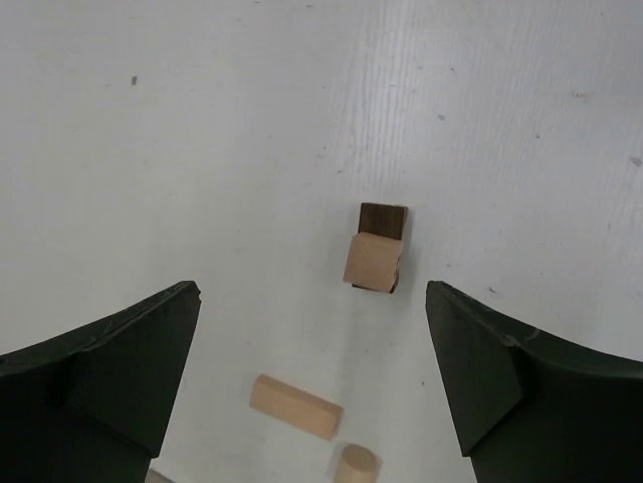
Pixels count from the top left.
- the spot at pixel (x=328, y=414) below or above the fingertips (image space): below
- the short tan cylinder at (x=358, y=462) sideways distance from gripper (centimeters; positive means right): +3
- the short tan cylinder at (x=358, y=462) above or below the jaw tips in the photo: below
